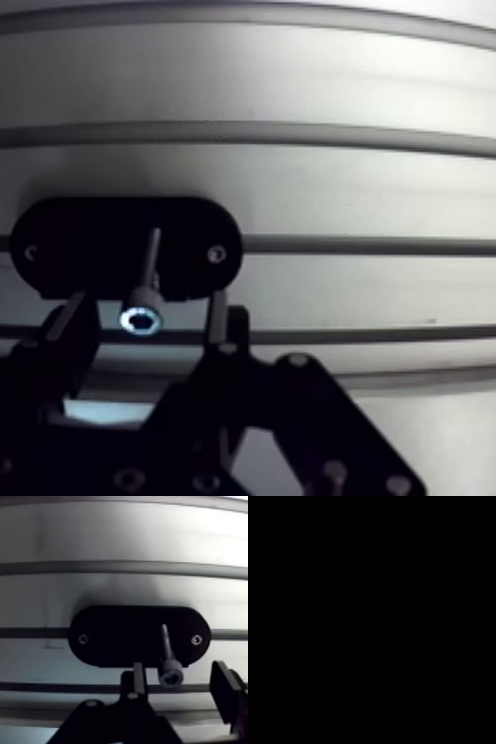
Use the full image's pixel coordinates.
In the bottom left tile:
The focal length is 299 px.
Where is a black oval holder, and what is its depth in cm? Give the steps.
Pixel: (109, 637)
Edges: (68, 635), (211, 638)
Apparent span = √((211 − 68)² + (638 − 635)²) = 143 px
Real span ≈ 10.4 cm
Depth = focal length × real span / apparent span = 299 × 10.4 / 143 = 21.7 cm
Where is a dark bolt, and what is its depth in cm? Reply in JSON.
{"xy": [169, 670], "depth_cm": 17.3}
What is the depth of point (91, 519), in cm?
18.4
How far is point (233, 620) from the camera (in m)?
0.22
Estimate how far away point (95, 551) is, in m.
0.19
